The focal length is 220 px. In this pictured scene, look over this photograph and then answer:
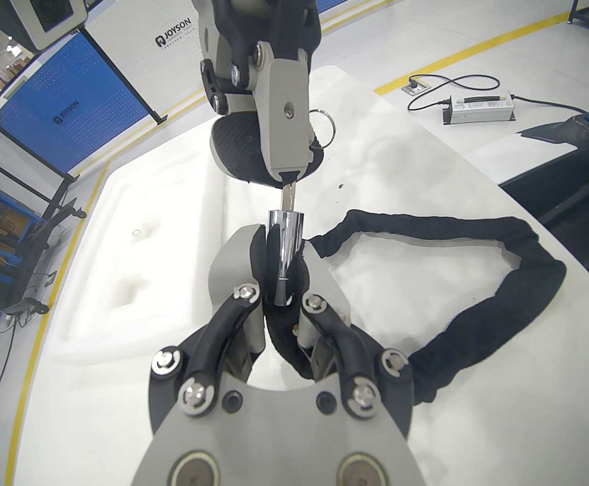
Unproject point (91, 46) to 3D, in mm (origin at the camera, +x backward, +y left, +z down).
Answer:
(-1940, 1896, -2003)

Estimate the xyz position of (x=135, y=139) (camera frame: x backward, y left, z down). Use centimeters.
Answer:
(-273.1, 188.4, -139.0)

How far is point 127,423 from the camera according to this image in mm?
195

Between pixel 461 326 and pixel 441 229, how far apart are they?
0.078 metres

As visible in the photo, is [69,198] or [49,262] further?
[69,198]

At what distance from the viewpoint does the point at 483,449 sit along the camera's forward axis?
11.5 cm

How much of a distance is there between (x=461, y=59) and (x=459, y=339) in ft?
6.402

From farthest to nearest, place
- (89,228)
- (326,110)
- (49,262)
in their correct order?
1. (49,262)
2. (89,228)
3. (326,110)

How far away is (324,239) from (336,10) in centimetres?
344.1

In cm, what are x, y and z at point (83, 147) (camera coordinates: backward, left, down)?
(-266.9, 256.1, -129.0)

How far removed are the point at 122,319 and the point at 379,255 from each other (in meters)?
0.262

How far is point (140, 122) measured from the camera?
2.657 meters

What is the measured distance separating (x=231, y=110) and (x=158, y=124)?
3326mm

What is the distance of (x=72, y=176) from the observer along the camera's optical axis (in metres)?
2.876

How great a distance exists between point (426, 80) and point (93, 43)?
2.990m

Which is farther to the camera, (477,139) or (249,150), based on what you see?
(477,139)

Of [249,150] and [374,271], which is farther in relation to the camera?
[374,271]

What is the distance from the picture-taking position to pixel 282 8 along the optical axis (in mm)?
76

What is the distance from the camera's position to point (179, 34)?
2106mm

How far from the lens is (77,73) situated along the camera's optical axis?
2079 millimetres

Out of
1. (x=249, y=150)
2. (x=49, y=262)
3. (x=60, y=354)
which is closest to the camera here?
(x=249, y=150)

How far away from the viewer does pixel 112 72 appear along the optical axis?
85.67 inches

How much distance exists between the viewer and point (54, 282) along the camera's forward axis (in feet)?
5.528
